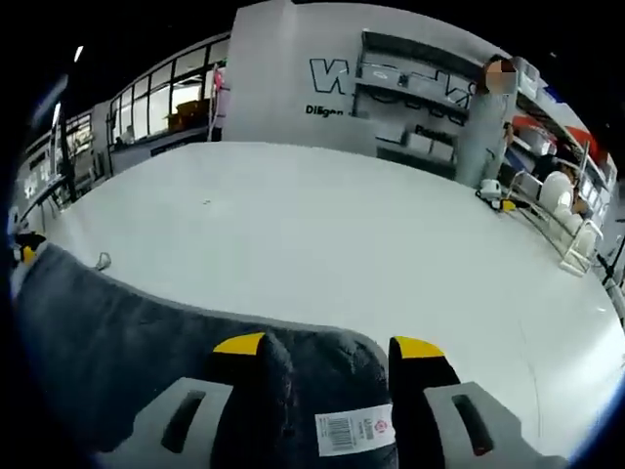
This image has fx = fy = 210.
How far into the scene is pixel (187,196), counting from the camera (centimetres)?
It's roughly 32.7 centimetres from the lens.

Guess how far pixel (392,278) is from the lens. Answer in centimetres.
That's 21.5 centimetres.

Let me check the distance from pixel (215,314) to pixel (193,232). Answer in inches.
Roughly 5.9 inches.

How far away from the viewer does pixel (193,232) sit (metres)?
Close to 0.243 metres.

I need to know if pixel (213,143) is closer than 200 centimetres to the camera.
yes

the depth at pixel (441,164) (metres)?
I'd estimate 1.858 metres.

